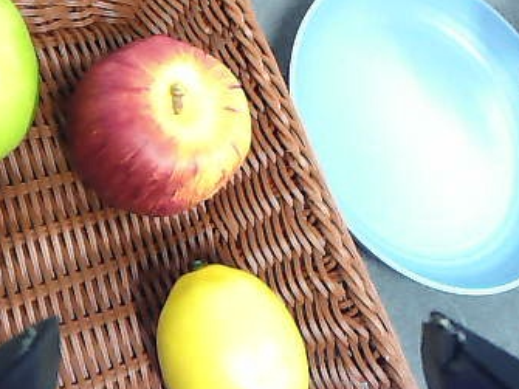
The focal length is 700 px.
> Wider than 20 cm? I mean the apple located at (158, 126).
no
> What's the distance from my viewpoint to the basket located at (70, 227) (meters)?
Approximately 0.31 m.
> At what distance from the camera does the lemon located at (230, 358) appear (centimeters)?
Approximately 27 cm.
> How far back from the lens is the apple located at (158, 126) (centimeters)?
Somewhere near 27 cm.
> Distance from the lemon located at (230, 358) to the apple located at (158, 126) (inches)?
roughly 4 in
